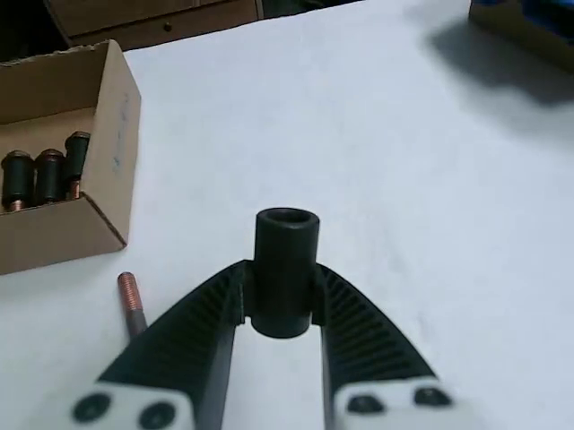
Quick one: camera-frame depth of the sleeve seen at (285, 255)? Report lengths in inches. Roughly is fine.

5 in

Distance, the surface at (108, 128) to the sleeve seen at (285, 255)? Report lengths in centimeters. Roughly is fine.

18 cm

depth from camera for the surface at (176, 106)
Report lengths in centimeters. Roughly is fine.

33 cm

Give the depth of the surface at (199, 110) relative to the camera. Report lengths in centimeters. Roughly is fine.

33 cm

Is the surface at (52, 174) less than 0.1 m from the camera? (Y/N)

N

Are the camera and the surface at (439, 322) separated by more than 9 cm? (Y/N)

Y

